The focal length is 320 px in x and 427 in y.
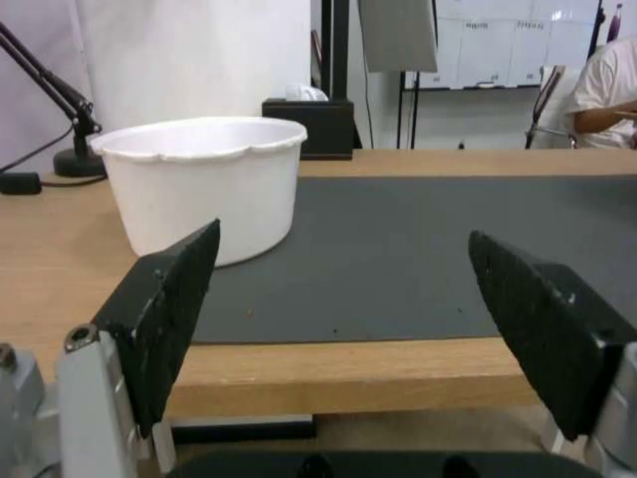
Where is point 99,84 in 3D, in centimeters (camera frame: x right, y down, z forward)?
(-53.6, -28.5, 78.6)

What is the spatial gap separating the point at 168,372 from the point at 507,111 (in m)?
3.589

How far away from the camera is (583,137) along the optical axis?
182.1cm

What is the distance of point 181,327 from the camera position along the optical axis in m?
0.097

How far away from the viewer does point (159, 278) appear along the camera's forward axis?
89mm

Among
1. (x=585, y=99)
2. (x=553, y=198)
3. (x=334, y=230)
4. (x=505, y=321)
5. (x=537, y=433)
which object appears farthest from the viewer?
(x=585, y=99)

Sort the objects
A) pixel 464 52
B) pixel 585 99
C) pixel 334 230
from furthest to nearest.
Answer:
pixel 464 52 > pixel 585 99 > pixel 334 230

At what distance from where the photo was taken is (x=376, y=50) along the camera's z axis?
1.968 m

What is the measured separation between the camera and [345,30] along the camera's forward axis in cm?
88.4

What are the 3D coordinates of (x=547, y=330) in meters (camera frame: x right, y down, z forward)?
(0.060, 0.018, 0.084)

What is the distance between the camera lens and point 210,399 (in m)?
0.224

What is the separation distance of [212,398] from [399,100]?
2.782m

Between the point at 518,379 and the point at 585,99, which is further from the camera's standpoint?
the point at 585,99

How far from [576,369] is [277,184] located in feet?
0.931

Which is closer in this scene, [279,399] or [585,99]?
[279,399]

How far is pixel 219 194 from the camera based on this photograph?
0.969ft

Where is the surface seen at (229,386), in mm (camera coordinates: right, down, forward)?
(-60, 76, 220)

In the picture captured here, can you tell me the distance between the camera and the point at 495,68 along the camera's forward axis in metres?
2.780

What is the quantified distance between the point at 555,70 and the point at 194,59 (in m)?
2.314

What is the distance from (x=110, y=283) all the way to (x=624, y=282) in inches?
19.80

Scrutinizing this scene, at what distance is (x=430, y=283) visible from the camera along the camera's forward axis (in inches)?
12.18

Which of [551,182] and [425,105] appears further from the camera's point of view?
[425,105]

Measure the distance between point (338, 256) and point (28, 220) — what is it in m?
0.429
